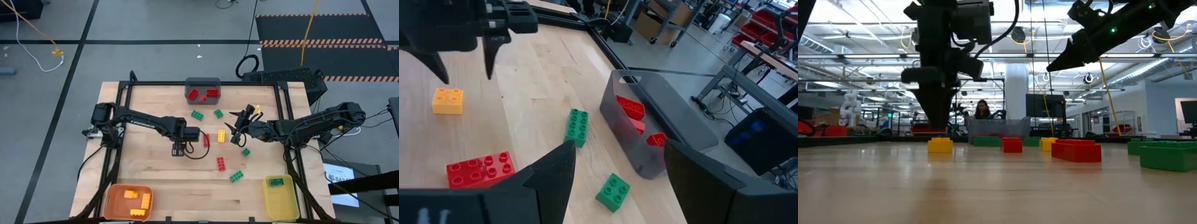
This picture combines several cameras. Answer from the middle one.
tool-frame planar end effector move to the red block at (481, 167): 14 cm to the left / 8 cm down
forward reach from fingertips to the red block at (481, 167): 9 cm
